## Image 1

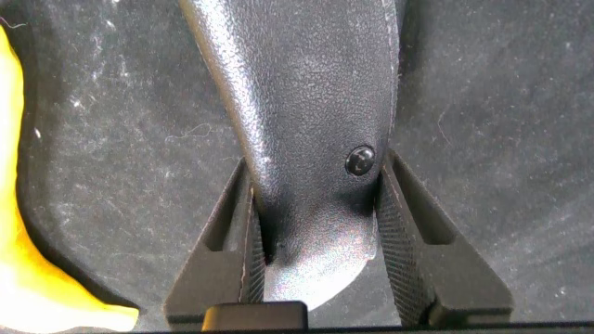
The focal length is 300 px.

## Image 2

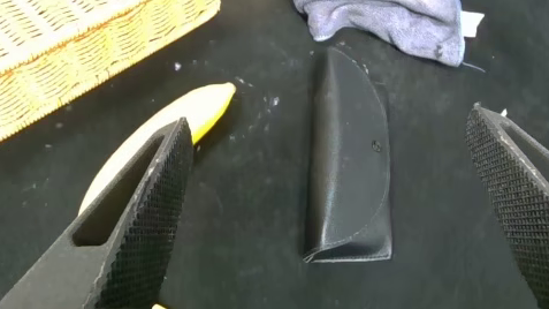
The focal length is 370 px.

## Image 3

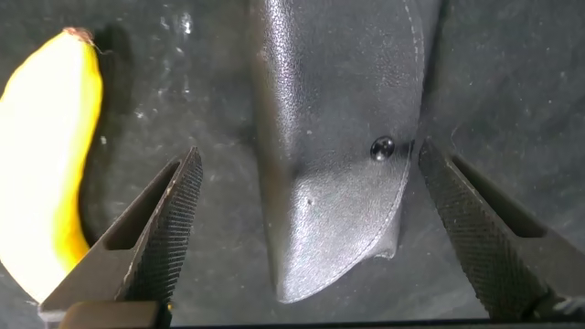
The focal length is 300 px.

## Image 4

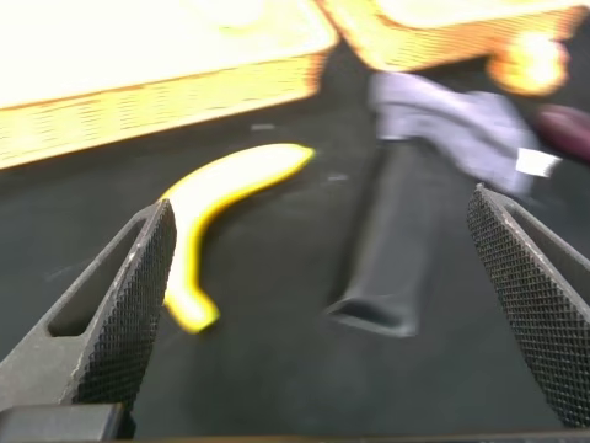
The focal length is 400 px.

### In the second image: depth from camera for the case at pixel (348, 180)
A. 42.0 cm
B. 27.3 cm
B

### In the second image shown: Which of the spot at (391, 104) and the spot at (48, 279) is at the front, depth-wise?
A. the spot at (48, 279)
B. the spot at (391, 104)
A

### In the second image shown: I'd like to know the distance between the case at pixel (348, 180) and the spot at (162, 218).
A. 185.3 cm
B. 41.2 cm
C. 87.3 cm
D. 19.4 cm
D

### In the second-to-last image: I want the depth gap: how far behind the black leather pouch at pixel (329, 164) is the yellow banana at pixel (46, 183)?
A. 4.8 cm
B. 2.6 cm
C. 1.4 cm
B

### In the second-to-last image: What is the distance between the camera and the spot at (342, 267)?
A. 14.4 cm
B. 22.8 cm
A

